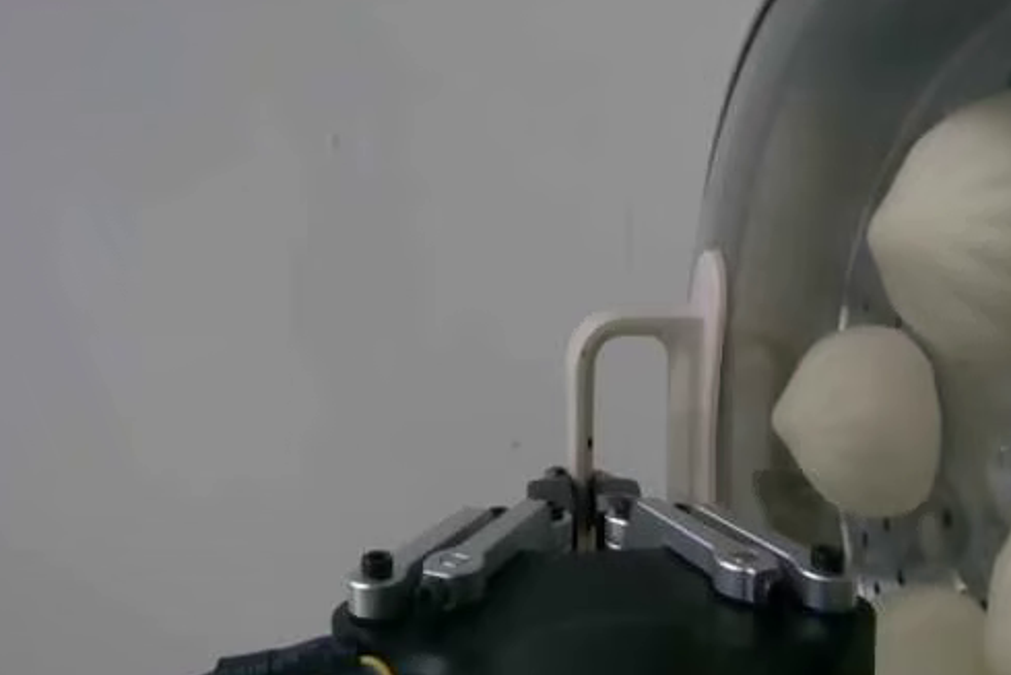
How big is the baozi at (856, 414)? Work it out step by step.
True size ≈ 7.3 cm
Edge pixels: (856, 329), (856, 512)
Size in pixels = 512 − 329 = 183 px
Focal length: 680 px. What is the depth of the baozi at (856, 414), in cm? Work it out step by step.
Distance from the camera = focal length × true size / size in pixels = 680 × 7.3 / 183 = 27.1 cm
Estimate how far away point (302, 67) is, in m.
0.50
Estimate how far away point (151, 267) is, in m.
0.52
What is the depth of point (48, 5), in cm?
49.5
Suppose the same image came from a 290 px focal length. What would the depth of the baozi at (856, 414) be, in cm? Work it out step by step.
Distance from the camera = focal length × true size / size in pixels = 290 × 7.3 / 183 = 11.6 cm
